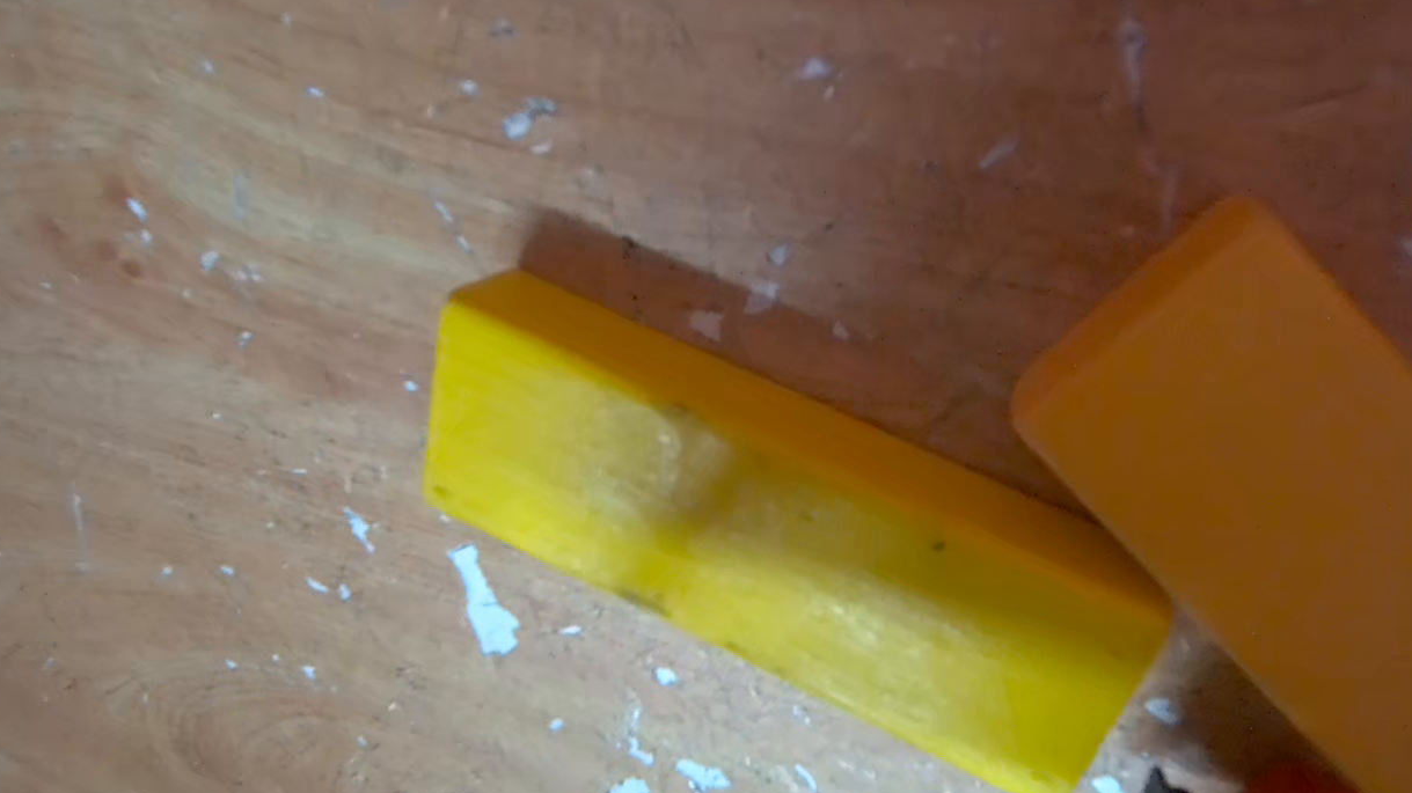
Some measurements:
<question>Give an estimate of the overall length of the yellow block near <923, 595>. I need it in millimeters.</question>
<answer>It measures roughly 90 millimeters.</answer>
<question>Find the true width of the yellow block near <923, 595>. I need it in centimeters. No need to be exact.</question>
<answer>It's about 3 centimeters across.</answer>
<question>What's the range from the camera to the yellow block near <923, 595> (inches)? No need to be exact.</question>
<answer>Maybe 4 inches.</answer>
